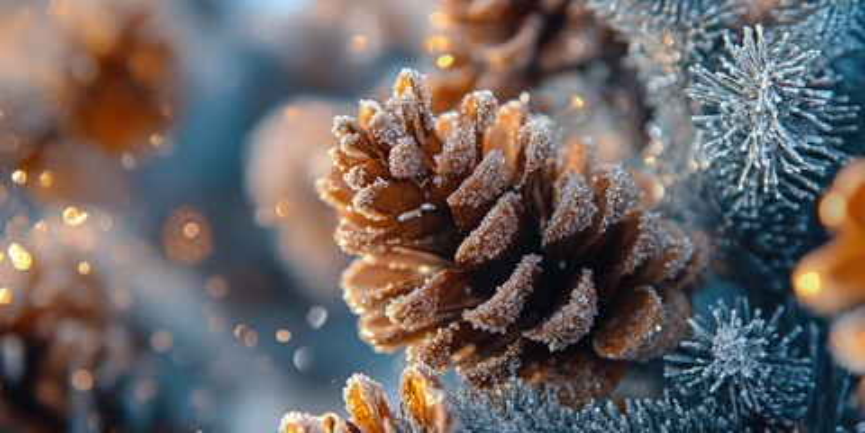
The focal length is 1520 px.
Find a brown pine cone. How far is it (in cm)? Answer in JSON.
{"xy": [500, 244], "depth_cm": 22.8}
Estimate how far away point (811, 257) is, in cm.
25.6
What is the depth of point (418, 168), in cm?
22.5
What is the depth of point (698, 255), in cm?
24.5
